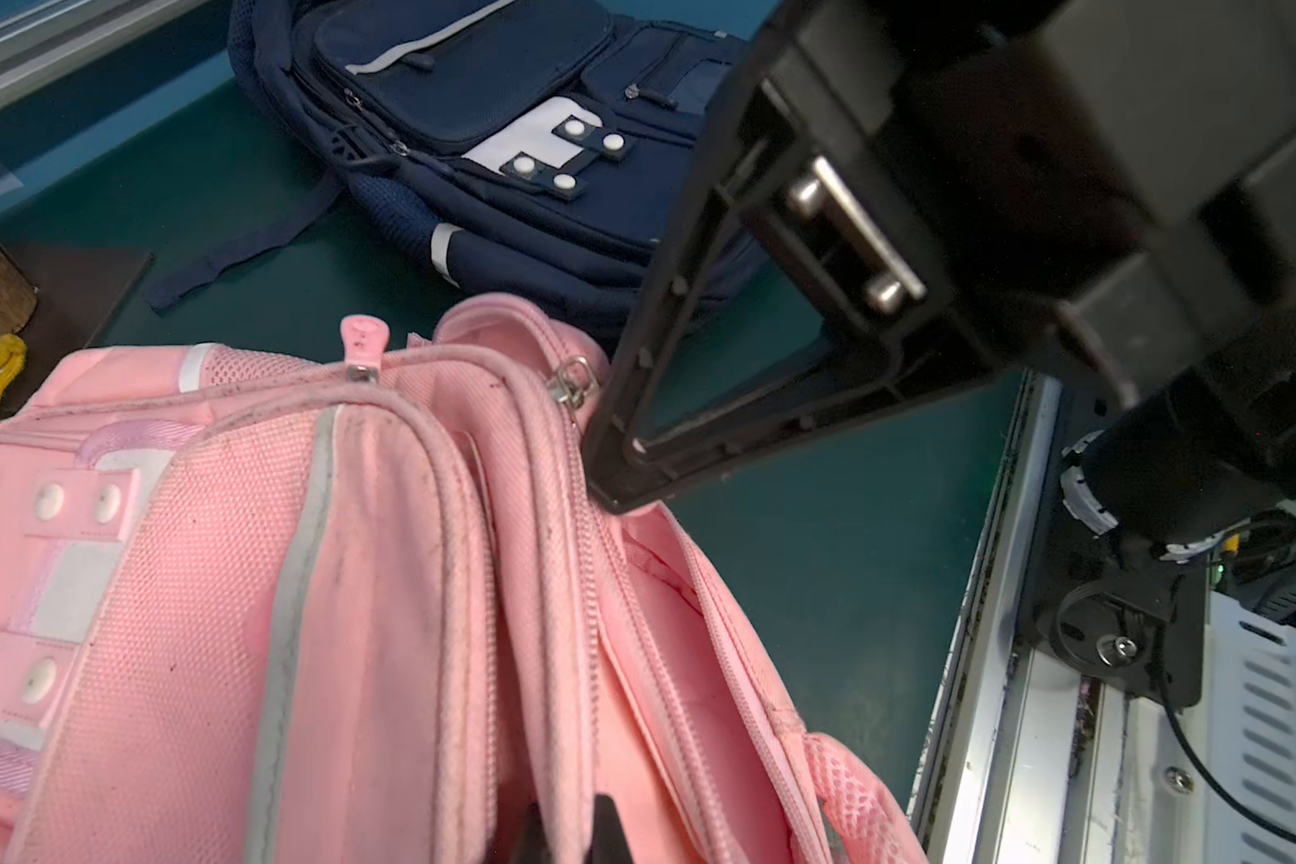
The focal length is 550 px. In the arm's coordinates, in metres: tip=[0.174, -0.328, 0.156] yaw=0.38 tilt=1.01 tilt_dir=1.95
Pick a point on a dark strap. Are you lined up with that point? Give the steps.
Dark strap: at (279, 233)
Going straight down, the gripper lands at: (570, 782)
Error right in the image ≈ -0.197 m
Error up in the image ≈ 0.318 m
Image right, in the arm's axes = (cos(yaw), sin(yaw)) = (cos(0.38), sin(0.38)) = (0.929, 0.371)
Image up, in the arm's axes = (-sin(yaw), cos(yaw)) = (-0.371, 0.929)
Move = error right × image right + error up × image up = -0.197 × (0.929, 0.371) + 0.318 × (-0.371, 0.929) = (-0.301, 0.222) m
New position = tip + move = (0.174, -0.328) + (-0.301, 0.222) = (-0.127, -0.106) m
Length of the move = √((-0.301)² + 0.222²) = 0.374 m
Lined up (within 0.02 m)? 0.374 ≥ 0.02, so no
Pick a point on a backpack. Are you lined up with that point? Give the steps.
Backpack: at (247, 658)
Going straight down, the gripper lands at: (570, 782)
Error right in the image ≈ -0.077 m
Error up in the image ≈ 0.026 m
Image right, in the arm's axes = (cos(yaw), sin(yaw)) = (cos(0.38), sin(0.38)) = (0.929, 0.371)
Image up, in the arm's axes = (-sin(yaw), cos(yaw)) = (-0.371, 0.929)
Move = error right × image right + error up × image up = -0.077 × (0.929, 0.371) + 0.026 × (-0.371, 0.929) = (-0.081, -0.004) m
New position = tip + move = (0.174, -0.328) + (-0.081, -0.004) = (0.093, -0.332) m
Length of the move = √((-0.081)² + (-0.004)²) = 0.081 m
Lined up (within 0.02 m)? 0.081 ≥ 0.02, so no
